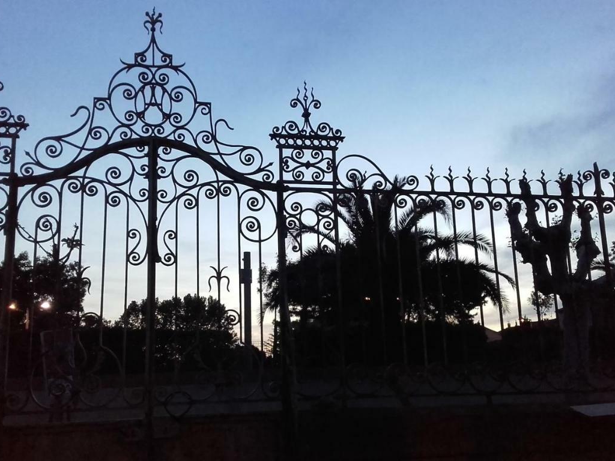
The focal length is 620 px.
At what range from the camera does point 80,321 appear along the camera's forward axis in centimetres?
493

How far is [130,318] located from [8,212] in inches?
135

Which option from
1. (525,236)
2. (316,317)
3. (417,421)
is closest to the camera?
(417,421)

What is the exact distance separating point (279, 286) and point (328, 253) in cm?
691

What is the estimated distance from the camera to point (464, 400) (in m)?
5.33

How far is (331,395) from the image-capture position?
496 cm

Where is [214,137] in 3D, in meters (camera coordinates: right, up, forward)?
(-0.81, 0.81, 5.40)

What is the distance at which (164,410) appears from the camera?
201 inches

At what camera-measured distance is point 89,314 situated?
16.2 feet

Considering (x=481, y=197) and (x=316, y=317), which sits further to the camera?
(x=316, y=317)

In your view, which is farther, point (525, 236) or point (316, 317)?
point (316, 317)

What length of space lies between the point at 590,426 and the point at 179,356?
11.2ft

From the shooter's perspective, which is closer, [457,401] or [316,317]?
[457,401]

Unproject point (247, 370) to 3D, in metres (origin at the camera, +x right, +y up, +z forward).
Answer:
(-0.47, -1.11, 4.92)

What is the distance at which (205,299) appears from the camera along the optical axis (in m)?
5.08

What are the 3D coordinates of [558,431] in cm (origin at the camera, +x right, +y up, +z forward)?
(205, -164, 501)

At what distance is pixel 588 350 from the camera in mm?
5558

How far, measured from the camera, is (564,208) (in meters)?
5.74

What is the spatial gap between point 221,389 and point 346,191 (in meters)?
1.96

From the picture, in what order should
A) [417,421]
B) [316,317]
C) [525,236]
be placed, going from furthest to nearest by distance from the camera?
[316,317] > [525,236] > [417,421]

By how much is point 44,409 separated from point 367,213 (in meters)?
3.71

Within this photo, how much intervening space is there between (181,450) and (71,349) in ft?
3.92

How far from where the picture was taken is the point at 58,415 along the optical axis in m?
4.81
